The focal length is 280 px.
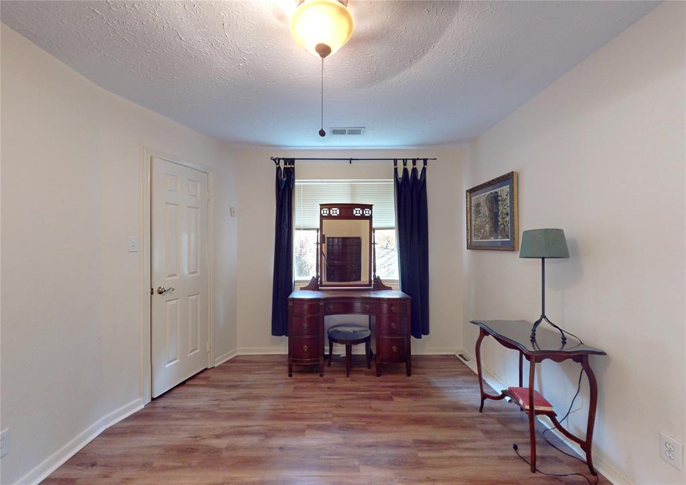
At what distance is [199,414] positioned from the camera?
84.9 inches

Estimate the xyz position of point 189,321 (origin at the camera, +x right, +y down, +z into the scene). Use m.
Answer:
(-1.50, 0.77, 2.70)

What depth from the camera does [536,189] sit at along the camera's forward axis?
2.10m

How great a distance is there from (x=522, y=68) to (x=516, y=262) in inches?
55.8

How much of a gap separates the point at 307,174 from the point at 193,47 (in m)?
1.82

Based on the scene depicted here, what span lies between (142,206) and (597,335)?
10.8ft

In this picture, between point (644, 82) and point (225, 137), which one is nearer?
point (644, 82)

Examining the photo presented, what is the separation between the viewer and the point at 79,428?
181 centimetres

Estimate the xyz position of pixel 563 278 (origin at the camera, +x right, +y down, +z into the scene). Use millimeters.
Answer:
(1464, 240, 1837)

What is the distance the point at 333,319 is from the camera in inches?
129

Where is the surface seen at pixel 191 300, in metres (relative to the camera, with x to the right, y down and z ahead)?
(-1.49, 0.57, 2.73)

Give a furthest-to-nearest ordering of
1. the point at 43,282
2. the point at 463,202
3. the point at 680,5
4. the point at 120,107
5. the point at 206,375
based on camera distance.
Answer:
the point at 463,202
the point at 206,375
the point at 120,107
the point at 43,282
the point at 680,5

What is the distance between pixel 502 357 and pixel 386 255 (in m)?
1.54

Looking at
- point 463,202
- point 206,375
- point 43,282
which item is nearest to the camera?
point 43,282

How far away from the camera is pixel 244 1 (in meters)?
1.27

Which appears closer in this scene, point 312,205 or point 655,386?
point 655,386

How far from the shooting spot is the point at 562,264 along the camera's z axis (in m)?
1.85

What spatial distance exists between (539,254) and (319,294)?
1961mm

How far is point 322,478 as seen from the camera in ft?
5.15

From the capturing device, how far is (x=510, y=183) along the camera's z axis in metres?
2.34

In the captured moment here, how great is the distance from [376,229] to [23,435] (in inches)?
121

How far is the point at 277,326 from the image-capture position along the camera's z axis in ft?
10.4
